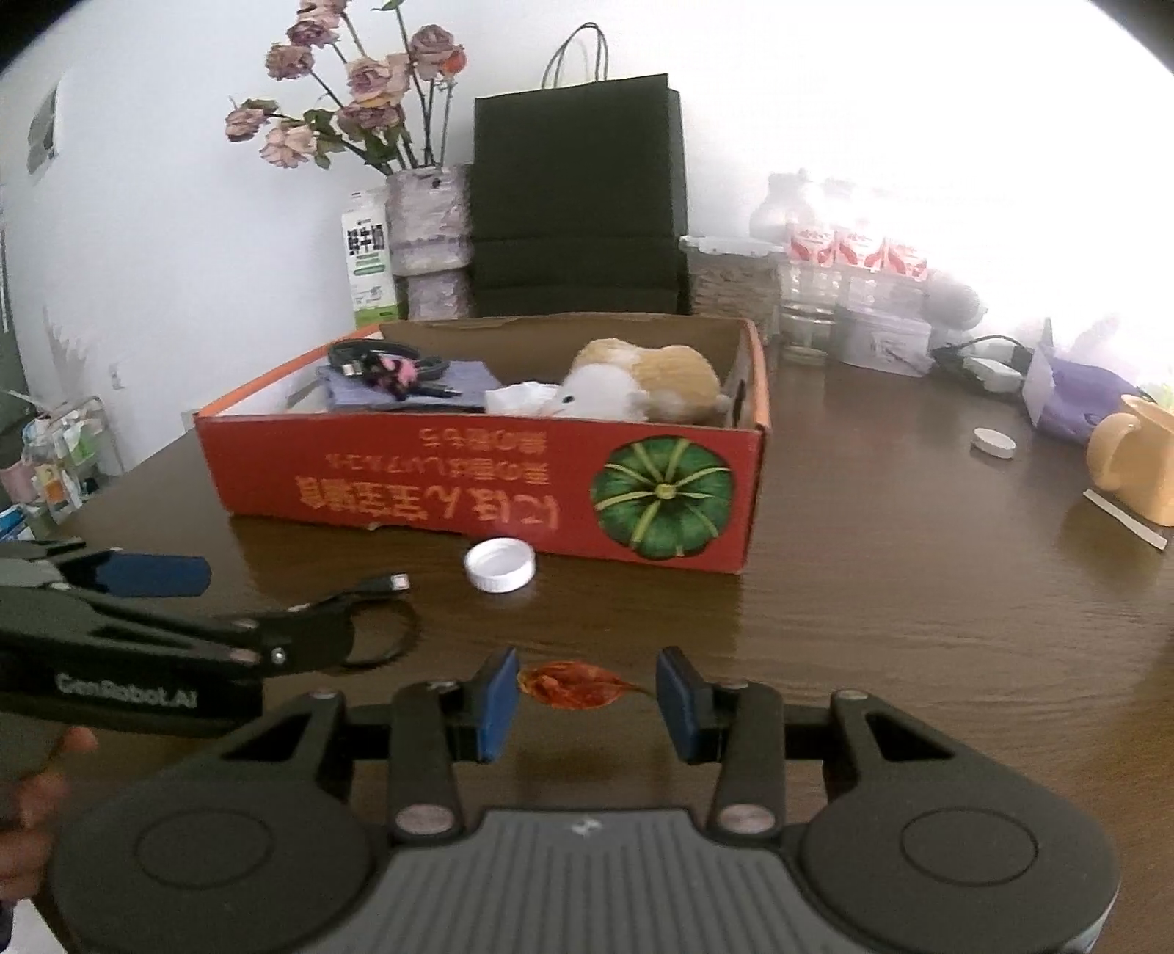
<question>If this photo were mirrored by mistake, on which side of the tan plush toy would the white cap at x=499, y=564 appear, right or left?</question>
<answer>right</answer>
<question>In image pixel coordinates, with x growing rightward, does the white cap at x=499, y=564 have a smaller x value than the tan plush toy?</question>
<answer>yes</answer>
